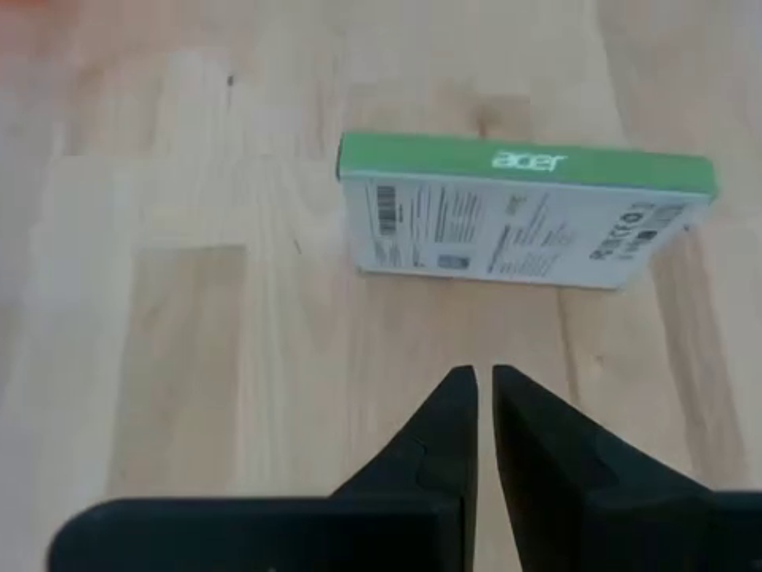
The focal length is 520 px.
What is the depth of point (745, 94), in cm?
26.6
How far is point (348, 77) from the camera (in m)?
0.258
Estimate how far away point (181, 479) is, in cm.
19.3
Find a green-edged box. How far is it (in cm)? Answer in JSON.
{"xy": [521, 213], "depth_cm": 16.6}
